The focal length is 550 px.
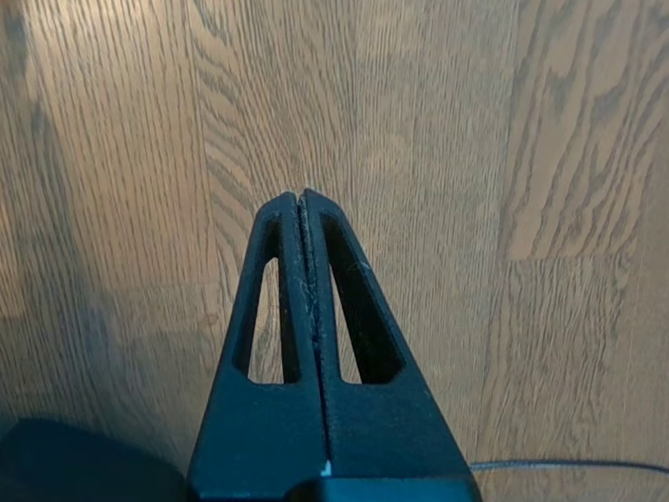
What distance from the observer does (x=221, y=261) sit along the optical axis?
487mm

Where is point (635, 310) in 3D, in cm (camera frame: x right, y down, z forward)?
(27.6, 5.5, 56.0)

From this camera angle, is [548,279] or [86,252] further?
[548,279]

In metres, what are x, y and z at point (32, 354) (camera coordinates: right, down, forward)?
(-0.296, 0.103, 0.505)

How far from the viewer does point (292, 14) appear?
41.0 cm

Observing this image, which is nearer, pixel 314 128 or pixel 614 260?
pixel 314 128

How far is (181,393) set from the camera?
54.0cm

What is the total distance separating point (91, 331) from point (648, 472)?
0.605 m

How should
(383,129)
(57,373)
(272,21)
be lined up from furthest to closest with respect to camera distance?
(57,373) > (383,129) > (272,21)

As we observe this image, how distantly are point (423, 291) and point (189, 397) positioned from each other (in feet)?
0.828

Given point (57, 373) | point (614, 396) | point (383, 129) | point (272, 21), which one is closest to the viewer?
point (272, 21)

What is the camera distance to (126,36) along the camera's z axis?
1.314 ft

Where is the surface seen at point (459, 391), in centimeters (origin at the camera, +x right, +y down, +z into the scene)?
(12.0, 13.9, 57.2)

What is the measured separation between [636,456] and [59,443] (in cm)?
59.6

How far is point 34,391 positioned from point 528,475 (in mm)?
525

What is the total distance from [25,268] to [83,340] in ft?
0.291

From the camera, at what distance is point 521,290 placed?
0.531m

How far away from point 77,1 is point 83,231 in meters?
0.190

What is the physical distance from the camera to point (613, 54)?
1.495ft

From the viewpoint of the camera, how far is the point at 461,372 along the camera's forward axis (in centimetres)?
56.2

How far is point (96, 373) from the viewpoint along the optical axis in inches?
20.53

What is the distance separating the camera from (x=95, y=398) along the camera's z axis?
1.747 ft
